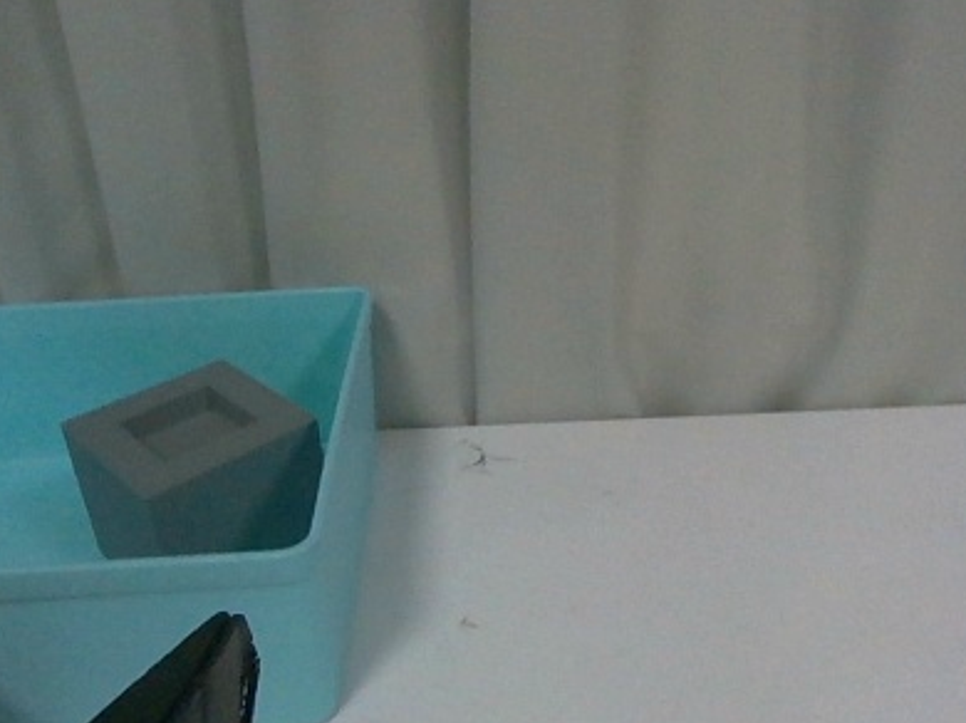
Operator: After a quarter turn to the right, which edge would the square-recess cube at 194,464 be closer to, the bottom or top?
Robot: Top
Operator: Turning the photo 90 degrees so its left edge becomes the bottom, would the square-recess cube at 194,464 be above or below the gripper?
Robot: Below
